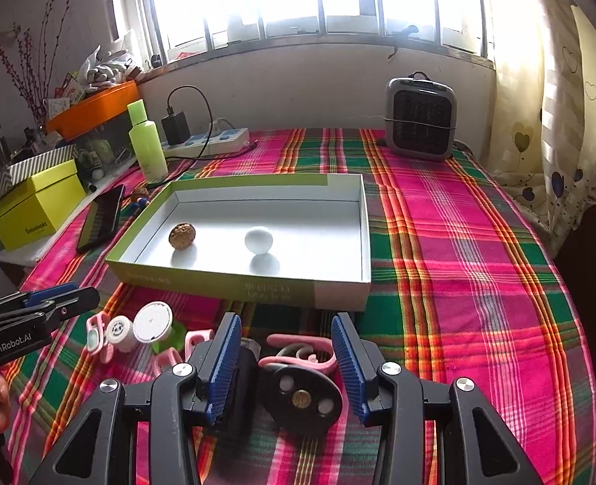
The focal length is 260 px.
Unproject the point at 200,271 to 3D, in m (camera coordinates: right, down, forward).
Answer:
(-0.072, 0.021, 0.180)

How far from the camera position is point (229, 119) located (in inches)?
23.48

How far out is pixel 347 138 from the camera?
0.462m

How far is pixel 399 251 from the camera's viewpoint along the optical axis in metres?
0.227

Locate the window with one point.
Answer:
(319, 8)

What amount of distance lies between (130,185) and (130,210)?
12.6cm

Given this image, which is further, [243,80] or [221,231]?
[243,80]

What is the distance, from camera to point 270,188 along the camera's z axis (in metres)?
0.292

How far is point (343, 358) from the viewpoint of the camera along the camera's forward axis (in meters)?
0.093

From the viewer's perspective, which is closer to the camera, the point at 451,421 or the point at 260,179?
the point at 451,421

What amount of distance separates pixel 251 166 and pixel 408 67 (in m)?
0.446

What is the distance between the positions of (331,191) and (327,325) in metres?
0.156

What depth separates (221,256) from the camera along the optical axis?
241 millimetres

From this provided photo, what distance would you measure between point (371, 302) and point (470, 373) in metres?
0.097

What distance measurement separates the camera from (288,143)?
46.1 centimetres

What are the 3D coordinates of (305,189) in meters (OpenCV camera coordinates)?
(0.008, -0.060, 0.286)

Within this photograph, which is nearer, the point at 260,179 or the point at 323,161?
the point at 260,179

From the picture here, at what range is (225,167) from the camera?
403 mm
